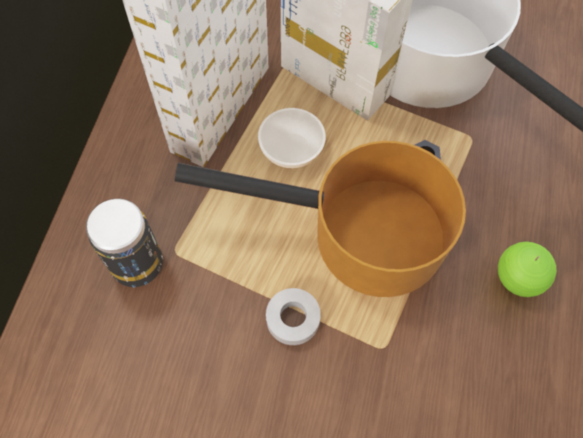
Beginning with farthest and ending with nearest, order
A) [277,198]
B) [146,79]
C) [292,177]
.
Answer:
[146,79] → [292,177] → [277,198]

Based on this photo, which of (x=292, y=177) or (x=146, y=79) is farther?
(x=146, y=79)

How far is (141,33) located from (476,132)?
483 mm

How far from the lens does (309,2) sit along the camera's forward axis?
789mm

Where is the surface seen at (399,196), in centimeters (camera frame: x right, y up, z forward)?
(14.3, 2.9, 84.7)

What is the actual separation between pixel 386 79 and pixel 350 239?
0.222 m

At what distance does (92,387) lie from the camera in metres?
0.743

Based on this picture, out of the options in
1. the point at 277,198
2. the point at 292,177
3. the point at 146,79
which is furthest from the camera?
the point at 146,79

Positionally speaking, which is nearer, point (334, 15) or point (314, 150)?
point (334, 15)

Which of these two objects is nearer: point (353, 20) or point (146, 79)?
point (353, 20)

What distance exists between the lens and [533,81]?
30.70 inches

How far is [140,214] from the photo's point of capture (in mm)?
706

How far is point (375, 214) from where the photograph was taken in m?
0.836

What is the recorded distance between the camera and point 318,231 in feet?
2.569

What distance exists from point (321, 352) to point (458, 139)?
35.7 cm

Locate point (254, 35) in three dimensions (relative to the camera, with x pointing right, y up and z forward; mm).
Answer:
(-48, 240, 837)

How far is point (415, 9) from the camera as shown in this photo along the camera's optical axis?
3.243 ft

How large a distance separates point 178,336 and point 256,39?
0.396m

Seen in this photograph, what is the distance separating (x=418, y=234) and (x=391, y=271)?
5.34 inches

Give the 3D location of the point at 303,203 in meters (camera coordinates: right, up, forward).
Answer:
(0.014, 0.018, 0.745)

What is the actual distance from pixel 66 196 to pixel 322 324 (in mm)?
378

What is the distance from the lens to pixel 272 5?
0.996 metres

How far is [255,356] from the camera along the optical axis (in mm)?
760
